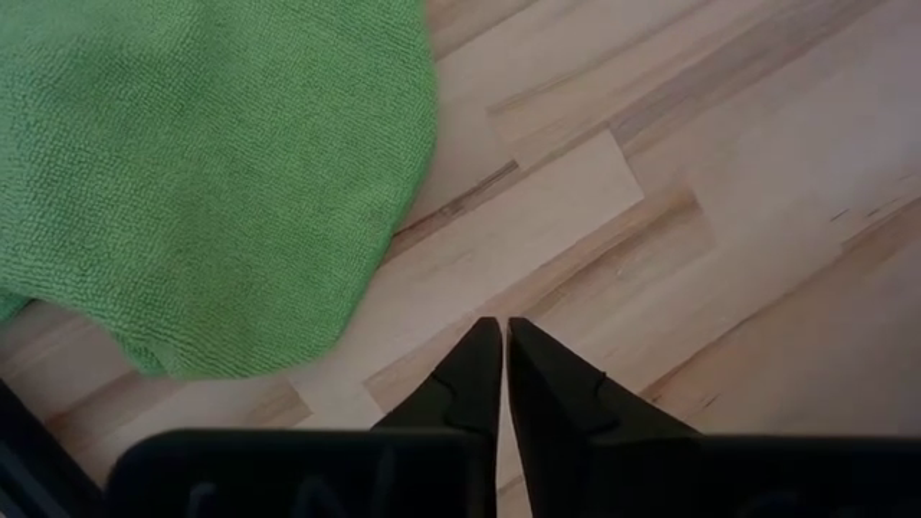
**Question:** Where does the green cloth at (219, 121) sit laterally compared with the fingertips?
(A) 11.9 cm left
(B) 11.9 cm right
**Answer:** (A) 11.9 cm left

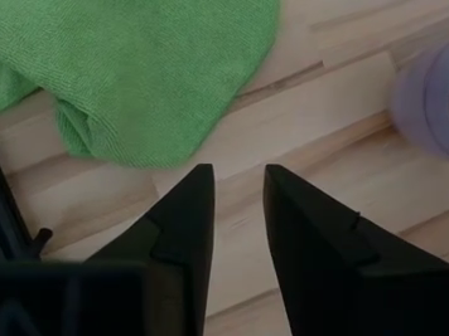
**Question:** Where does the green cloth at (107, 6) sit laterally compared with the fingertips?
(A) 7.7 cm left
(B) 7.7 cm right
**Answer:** (A) 7.7 cm left

